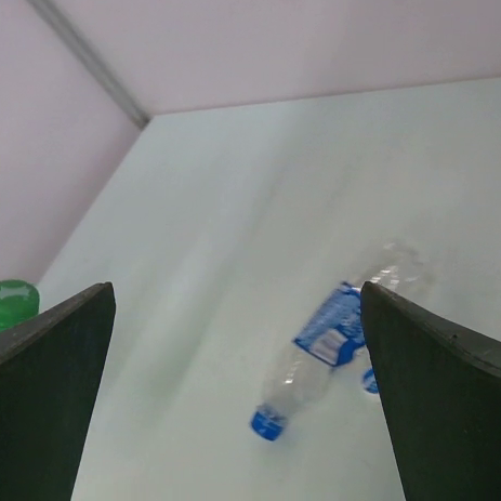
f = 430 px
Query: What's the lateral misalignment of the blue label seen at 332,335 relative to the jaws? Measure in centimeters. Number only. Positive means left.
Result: -8.9
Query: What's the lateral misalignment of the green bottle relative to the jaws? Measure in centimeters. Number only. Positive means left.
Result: 13.2
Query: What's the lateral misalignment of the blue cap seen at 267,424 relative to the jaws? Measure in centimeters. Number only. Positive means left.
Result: -2.8
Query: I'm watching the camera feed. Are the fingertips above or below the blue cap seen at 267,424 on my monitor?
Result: Above.
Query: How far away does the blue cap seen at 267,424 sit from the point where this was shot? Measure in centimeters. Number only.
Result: 40.4
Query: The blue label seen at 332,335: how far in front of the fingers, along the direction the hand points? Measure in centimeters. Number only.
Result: 10.2
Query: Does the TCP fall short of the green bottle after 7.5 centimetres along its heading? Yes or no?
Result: No.
